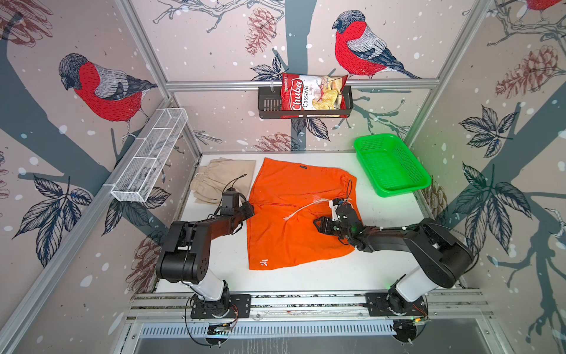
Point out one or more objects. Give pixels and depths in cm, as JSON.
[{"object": "green plastic basket", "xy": [382, 158], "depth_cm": 120.1}, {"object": "aluminium base rail", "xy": [331, 313], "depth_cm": 73.3}]
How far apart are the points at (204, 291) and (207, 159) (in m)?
0.799
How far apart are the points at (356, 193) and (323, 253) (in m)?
0.349
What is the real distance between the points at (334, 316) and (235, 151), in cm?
94.7
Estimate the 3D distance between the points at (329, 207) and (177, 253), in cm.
57.7
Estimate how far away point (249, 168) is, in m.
1.125
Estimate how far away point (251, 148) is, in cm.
126.3
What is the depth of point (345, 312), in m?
0.735
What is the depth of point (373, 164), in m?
1.162
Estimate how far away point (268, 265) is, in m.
0.832
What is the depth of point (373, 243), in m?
0.645
